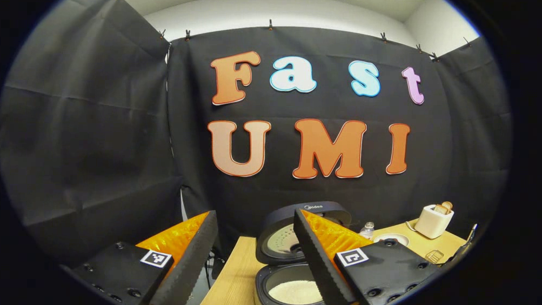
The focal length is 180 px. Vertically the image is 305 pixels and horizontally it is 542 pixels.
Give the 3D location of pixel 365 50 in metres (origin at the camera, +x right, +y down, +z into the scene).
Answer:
(0.579, -0.643, 0.727)

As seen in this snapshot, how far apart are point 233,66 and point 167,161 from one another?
703mm

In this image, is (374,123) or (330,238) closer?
(330,238)

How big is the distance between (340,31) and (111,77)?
1207mm

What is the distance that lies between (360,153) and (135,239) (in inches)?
43.30

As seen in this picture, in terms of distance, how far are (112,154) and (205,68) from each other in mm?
714

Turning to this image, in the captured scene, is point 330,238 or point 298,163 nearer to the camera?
point 330,238

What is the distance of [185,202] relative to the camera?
2.999ft

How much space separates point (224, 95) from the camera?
0.825 meters

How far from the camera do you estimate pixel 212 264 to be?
3.392 feet

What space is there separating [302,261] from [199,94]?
976 millimetres

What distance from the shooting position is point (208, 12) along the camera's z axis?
76.2 centimetres

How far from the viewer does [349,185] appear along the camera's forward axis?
791 mm

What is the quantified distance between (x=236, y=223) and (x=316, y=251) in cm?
93.5

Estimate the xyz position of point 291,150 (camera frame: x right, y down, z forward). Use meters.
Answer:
(0.096, -0.009, 0.796)

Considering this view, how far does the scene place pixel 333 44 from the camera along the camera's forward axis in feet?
2.421

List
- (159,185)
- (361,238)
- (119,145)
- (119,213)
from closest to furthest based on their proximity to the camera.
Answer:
(361,238)
(119,213)
(119,145)
(159,185)

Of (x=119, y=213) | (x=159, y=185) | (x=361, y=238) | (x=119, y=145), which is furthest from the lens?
(x=159, y=185)

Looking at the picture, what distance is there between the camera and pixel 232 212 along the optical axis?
901 millimetres

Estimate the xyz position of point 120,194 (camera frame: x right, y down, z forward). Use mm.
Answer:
(-544, 198, 439)

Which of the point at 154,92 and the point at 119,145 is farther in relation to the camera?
the point at 154,92

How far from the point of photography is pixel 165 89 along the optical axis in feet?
2.705

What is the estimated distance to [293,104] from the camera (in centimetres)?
78.6
